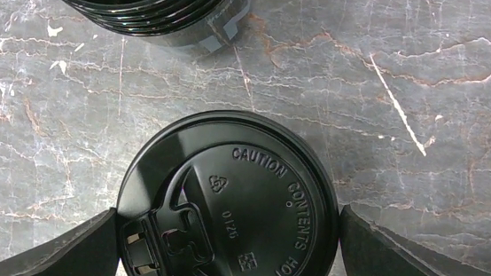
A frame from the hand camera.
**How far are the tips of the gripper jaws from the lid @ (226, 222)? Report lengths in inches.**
Approximately 0.4in.

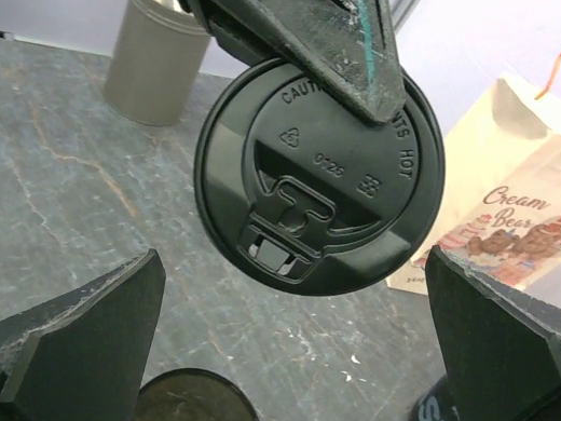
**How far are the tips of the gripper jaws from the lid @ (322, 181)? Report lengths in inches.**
Approximately 1.1in.

